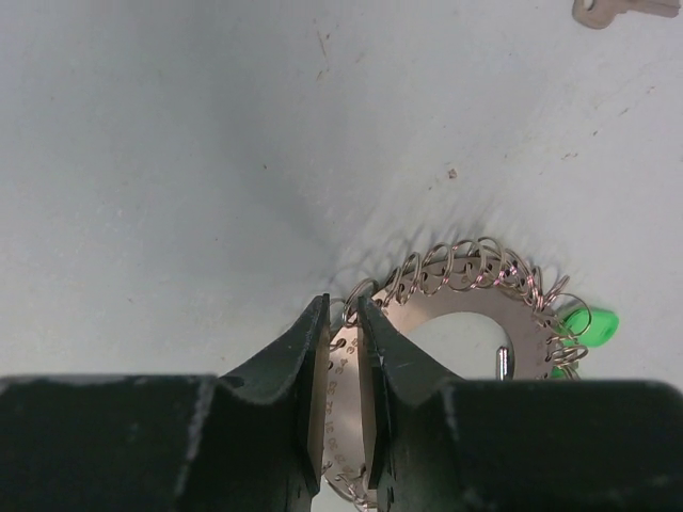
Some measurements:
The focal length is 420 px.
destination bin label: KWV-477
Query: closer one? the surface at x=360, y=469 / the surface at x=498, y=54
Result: The surface at x=498, y=54
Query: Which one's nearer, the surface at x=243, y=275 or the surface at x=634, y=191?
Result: The surface at x=243, y=275
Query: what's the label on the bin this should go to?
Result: KWV-477
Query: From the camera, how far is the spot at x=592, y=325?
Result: 23.6 cm
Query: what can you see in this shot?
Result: a dark two-jaw gripper, a curved flat metal piece with coiled wire, a green plastic piece, a small shiny metal rod and part of a key on a pale scuffed surface.
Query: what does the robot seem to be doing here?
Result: it looks like the gripper is reaching for or grasping the flat metal ring with the wire coiled around it.
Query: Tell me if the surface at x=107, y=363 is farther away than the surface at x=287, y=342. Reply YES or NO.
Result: YES
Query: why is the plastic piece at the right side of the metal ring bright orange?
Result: it's actually green, not orange.
